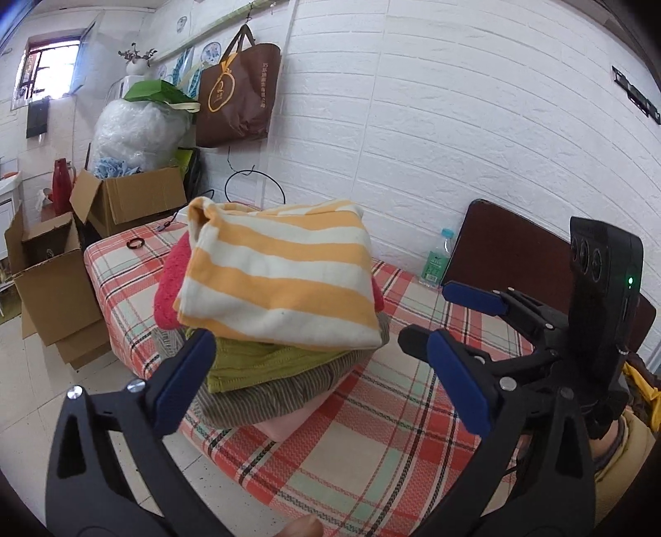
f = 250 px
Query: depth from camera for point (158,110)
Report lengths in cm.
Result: Roughly 65.2 cm.
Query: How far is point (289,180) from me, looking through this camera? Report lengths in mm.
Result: Roughly 811 mm.
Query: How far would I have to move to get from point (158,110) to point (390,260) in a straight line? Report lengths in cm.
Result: Roughly 95.9 cm.
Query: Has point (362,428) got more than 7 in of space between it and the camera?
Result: Yes.
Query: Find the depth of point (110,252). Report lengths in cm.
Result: Roughly 44.7 cm.
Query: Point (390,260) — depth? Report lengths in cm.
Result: Roughly 72.6 cm.
